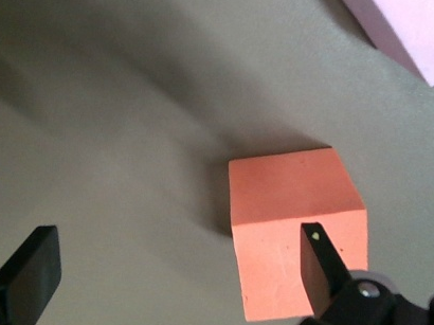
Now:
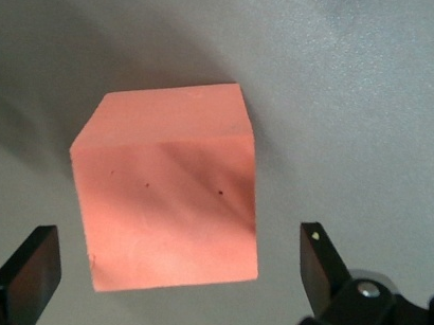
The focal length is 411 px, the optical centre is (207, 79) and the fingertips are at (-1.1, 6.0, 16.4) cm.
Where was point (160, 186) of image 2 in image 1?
[297, 248]
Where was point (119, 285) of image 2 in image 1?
[264, 316]
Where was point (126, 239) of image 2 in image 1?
[270, 285]
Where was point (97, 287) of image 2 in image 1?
[248, 318]
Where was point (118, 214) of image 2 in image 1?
[265, 268]
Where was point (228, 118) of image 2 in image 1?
[340, 191]
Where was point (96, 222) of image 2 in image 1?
[249, 274]
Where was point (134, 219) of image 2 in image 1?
[277, 271]
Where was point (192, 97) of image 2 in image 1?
[302, 167]
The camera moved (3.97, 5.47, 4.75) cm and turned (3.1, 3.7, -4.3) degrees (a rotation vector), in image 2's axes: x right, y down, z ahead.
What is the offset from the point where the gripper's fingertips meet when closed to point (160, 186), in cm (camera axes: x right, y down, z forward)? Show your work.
Match in image 1: (297, 248)
Lens distortion: small
Corrected for the turn = (297, 248) rotated by (-3.1, -3.7, 4.3) degrees = (258, 278)
Disparity in x = 258 - 160 = 98 px
Pixels from centre = 258 - 207 = 51 px
Depth = (focal length * move right - pixels from centre * move ahead) / disparity = (411 * 3.97 - 51 * 4.75) / 98 = (1631.67 - 242.25) / 98 = 1389.42 / 98 = 14.2 cm
Right of the camera = (x - centre x) * depth / focal length = (160 - 207) * 14.2 / 411 = -1.6 cm
Down from the camera = (y - centre y) * depth / focal length = (186 - 79) * 14.2 / 411 = 3.7 cm
From the fingertips = (right, down, depth) - fingertips = (-1.6, 3.7, 14.2) - (-1.1, 6.0, 16.4) = (-0.5, -2.3, -2.2) cm
Would closing now pinch that exact spot? no
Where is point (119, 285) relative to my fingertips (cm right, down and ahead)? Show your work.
Match in image 1: (264, 316)
Lens distortion: small
Corrected for the turn = (264, 316) rotated by (-3.1, -3.7, 4.3) degrees = (219, 348)
Disparity in x = 219 - 119 = 100 px
Pixels from centre = 219 - 207 = 12 px
Depth = (focal length * move right - pixels from centre * move ahead) / disparity = (411 * 3.97 - 12 * 4.75) / 100 = (1631.67 - 57) / 100 = 1574.67 / 100 = 15.7 cm
Right of the camera = (x - centre x) * depth / focal length = (119 - 207) * 15.7 / 411 = -3.4 cm
Down from the camera = (y - centre y) * depth / focal length = (285 - 79) * 15.7 / 411 = 7.9 cm
From the fingertips = (right, down, depth) - fingertips = (-3.4, 7.9, 15.7) - (-1.1, 6.0, 16.4) = (-2.3, 1.9, -0.7) cm
Would closing now pinch that exact spot? no
